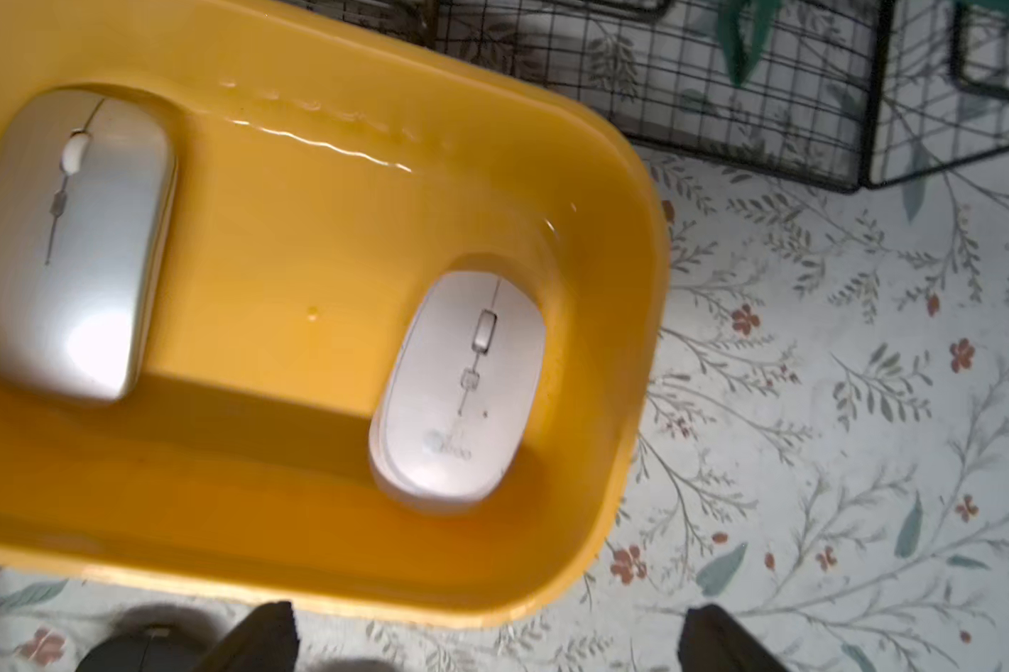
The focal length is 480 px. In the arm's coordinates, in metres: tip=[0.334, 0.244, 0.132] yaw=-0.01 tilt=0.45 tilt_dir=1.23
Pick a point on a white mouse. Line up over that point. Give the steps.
White mouse: at (449, 420)
Going straight down, the gripper lands at: (459, 479)
Offset right in the picture ≈ -0.004 m
Offset up in the picture ≈ 0.022 m
Picture right, in the arm's axes = (cos(yaw), sin(yaw)) = (cos(-0.01), sin(-0.01)) = (1.000, -0.010)
Picture up, in the arm's axes = (-sin(yaw), cos(yaw)) = (0.010, 1.000)
Move = offset right × picture right + offset up × picture up = -0.004 × (1.000, -0.010) + 0.022 × (0.010, 1.000) = (-0.004, 0.022) m
Target = tip + move = (0.334, 0.244) + (-0.004, 0.022) = (0.330, 0.266) m
Distance to move = √((-0.004)² + 0.022²) = 0.022 m
Lined up before moving (within 0.02 m)? 0.022 ≥ 0.02, so no
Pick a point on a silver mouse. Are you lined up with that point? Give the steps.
Silver mouse: at (66, 251)
Going straight down, the gripper lands at: (459, 479)
Offset right in the picture ≈ -0.139 m
Offset up in the picture ≈ 0.082 m
Picture right, in the arm's axes = (cos(yaw), sin(yaw)) = (cos(-0.01), sin(-0.01)) = (1.000, -0.010)
Picture up, in the arm's axes = (-sin(yaw), cos(yaw)) = (0.010, 1.000)
Move = offset right × picture right + offset up × picture up = -0.139 × (1.000, -0.010) + 0.082 × (0.010, 1.000) = (-0.138, 0.083) m
Target = tip + move = (0.334, 0.244) + (-0.138, 0.083) = (0.196, 0.327) m
Distance to move = √((-0.138)² + 0.083²) = 0.161 m
Lined up (within 0.02 m)? 0.161 ≥ 0.02, so no
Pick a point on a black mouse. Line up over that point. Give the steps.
Black mouse: at (137, 665)
Going straight down, the gripper lands at: (459, 479)
Offset right in the picture ≈ -0.130 m
Offset up in the picture ≈ -0.072 m
Picture right, in the arm's axes = (cos(yaw), sin(yaw)) = (cos(-0.01), sin(-0.01)) = (1.000, -0.010)
Picture up, in the arm's axes = (-sin(yaw), cos(yaw)) = (0.010, 1.000)
Move = offset right × picture right + offset up × picture up = -0.130 × (1.000, -0.010) + (-0.072) × (0.010, 1.000) = (-0.131, -0.071) m
Target = tip + move = (0.334, 0.244) + (-0.131, -0.071) = (0.203, 0.173) m
Distance to move = √((-0.131)² + (-0.071)²) = 0.149 m
Lined up before moving (within 0.02 m)? 0.149 ≥ 0.02, so no
